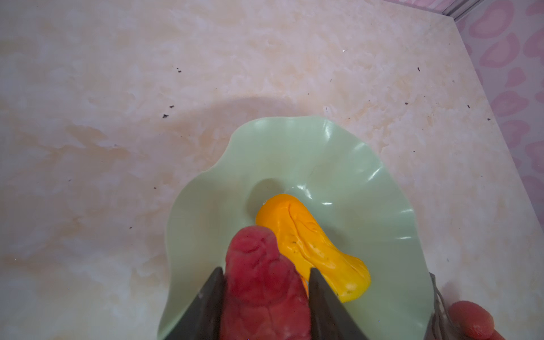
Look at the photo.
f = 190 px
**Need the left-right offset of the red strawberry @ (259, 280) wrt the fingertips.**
Left: 0.2 cm.

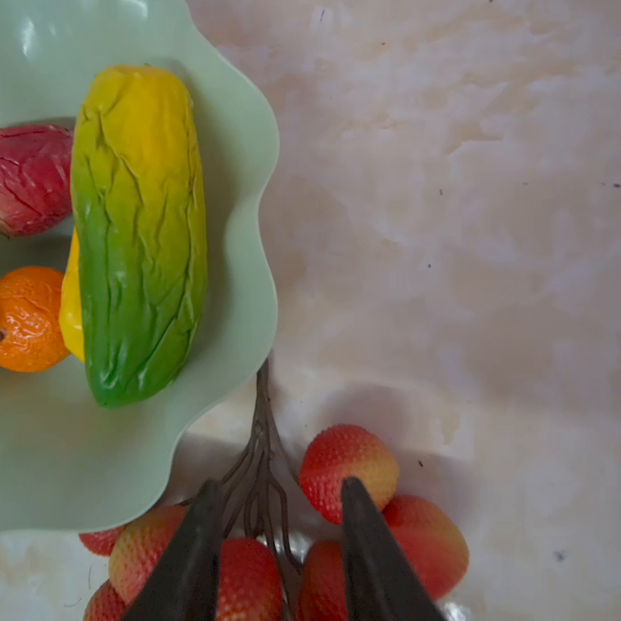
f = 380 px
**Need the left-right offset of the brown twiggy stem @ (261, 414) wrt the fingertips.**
Left: 0.7 cm.

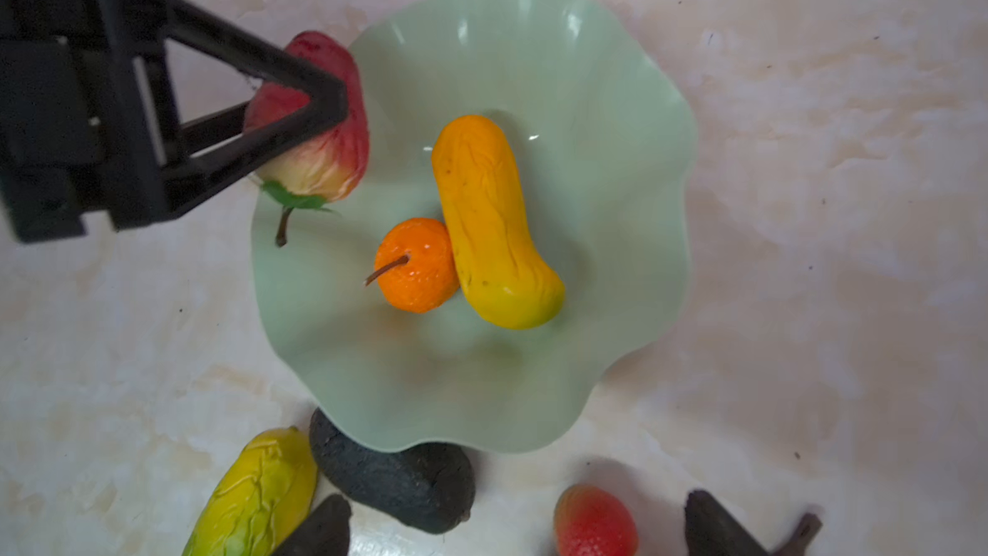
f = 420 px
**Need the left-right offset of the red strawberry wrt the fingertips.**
Left: 7.3 cm.

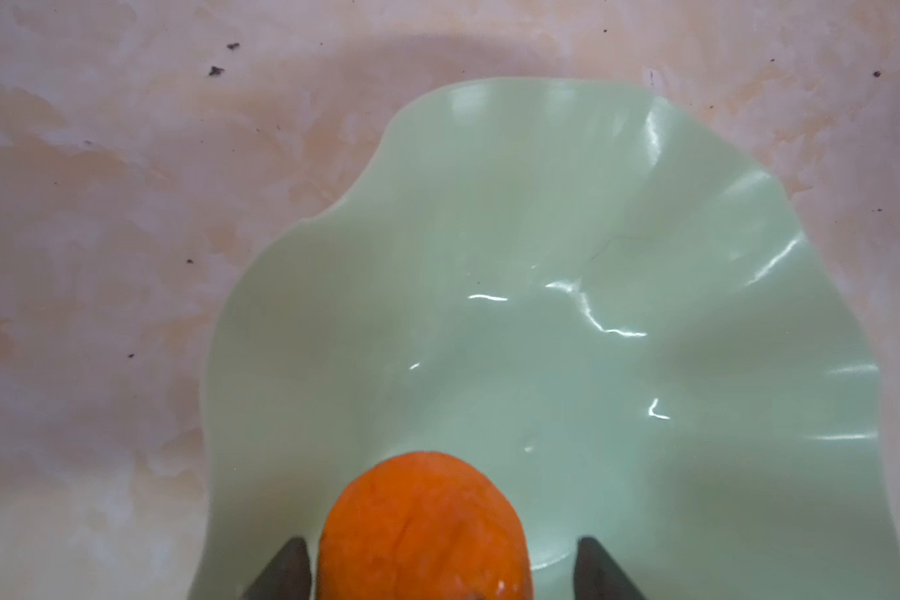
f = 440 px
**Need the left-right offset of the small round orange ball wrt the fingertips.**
Left: 0.3 cm.

